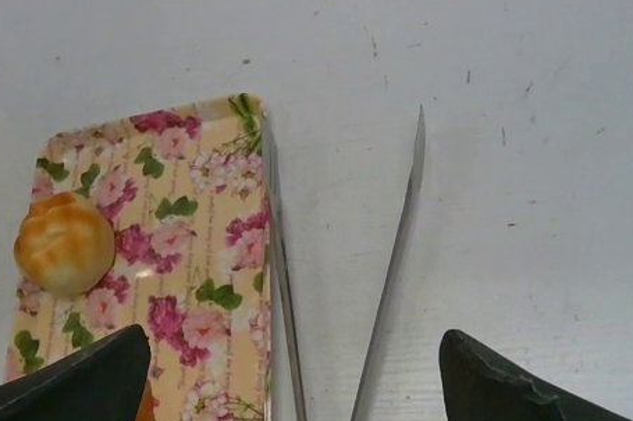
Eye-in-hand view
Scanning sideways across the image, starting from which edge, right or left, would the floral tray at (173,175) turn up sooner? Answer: left
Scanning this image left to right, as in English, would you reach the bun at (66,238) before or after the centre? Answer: before
